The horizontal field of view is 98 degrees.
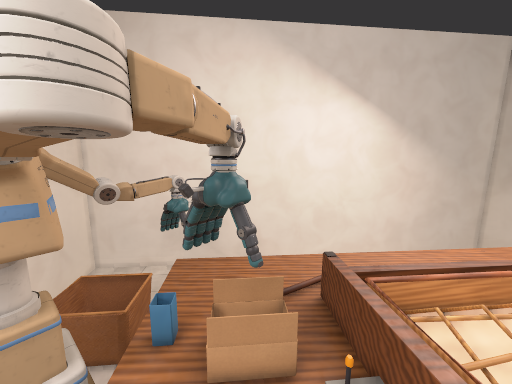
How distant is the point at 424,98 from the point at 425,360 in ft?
9.86

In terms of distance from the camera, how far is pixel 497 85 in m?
2.60

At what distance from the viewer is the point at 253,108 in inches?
94.12

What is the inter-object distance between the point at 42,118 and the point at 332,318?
87.2cm

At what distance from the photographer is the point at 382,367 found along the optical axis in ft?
1.67

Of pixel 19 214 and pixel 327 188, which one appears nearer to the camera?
pixel 19 214

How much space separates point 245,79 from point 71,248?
238.7cm

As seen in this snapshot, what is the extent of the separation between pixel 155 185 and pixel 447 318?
1.20 metres

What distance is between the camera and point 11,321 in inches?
22.10

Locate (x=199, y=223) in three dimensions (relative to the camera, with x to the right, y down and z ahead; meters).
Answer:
(-0.140, 0.078, 0.557)

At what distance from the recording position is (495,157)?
271.5 centimetres

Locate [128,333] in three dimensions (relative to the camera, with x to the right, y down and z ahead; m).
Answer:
(-0.769, 0.854, 1.355)

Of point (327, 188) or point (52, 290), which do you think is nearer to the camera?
point (52, 290)

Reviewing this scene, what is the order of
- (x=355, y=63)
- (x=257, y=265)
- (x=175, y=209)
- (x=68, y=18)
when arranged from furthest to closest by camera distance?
(x=355, y=63) → (x=175, y=209) → (x=257, y=265) → (x=68, y=18)

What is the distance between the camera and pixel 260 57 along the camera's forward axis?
2315mm

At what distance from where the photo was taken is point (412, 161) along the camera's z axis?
2658 mm

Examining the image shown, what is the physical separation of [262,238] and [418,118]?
226.7 centimetres

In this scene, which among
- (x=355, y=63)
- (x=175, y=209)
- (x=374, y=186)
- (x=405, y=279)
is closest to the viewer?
(x=405, y=279)

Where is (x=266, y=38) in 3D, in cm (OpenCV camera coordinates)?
(10.7, -156.6, 229.1)

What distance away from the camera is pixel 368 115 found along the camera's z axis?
2.52 metres

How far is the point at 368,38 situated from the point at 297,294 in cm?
272.7

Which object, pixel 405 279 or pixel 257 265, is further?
pixel 405 279

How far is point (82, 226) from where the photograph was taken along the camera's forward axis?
2.30 metres
